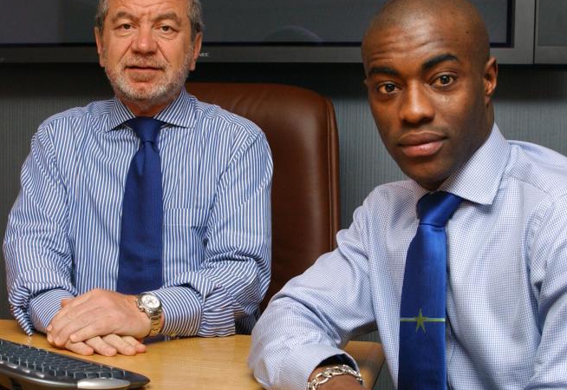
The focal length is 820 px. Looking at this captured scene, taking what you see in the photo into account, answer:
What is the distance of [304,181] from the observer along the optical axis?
6.03 feet

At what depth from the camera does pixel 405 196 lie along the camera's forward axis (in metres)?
1.21

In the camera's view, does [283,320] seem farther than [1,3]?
No

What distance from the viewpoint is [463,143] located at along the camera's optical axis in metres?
1.08

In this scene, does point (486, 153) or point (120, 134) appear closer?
point (486, 153)

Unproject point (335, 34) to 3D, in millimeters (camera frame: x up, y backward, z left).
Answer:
(396, -2038, -130)

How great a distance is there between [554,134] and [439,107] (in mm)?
1078

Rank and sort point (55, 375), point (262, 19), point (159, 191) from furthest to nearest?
1. point (262, 19)
2. point (159, 191)
3. point (55, 375)

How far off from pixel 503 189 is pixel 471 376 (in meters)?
0.25

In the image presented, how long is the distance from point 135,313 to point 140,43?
0.68m

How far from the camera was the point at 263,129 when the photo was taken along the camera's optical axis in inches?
73.5

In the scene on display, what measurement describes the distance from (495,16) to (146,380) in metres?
1.33

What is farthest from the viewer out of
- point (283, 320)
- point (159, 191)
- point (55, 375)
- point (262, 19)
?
point (262, 19)

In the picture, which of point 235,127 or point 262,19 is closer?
point 235,127

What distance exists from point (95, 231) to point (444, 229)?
2.71ft

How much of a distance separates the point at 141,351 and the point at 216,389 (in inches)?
9.0

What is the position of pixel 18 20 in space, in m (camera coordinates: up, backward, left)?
(0.46, -2.21, 0.71)

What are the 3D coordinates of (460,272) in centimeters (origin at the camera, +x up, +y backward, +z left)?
(-10, -105, -23)

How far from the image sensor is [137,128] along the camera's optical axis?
5.58 feet

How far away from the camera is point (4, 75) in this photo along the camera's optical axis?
7.72ft

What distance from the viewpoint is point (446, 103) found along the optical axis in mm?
1064

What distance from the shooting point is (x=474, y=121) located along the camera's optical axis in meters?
1.09

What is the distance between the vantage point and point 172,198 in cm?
165
